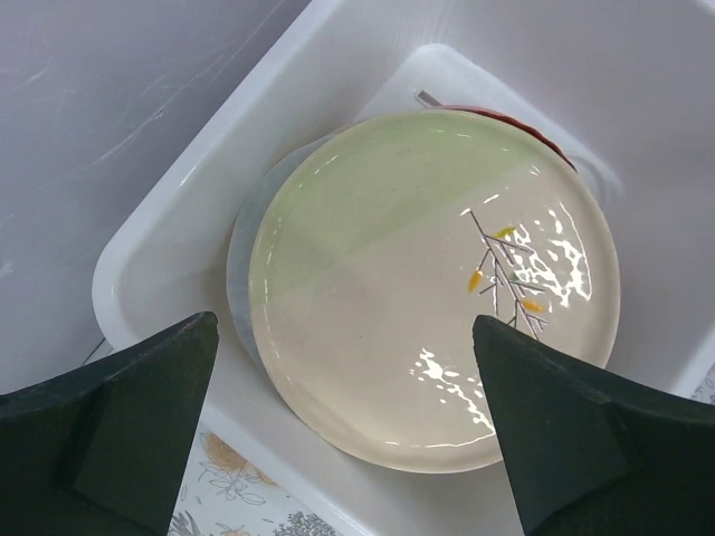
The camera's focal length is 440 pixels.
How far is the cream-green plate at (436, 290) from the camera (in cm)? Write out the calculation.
Actual span ≈ 21.0 cm
Opposite edges: (286, 402), (564, 155)
Apparent span = √((564 − 286)² + (402 − 155)²) = 372 px
Depth = focal length × actual span ÷ apparent span = 440 × 21.0 ÷ 372 = 24.8 cm
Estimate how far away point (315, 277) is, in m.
0.259
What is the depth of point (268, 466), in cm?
20.9
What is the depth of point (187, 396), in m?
0.125
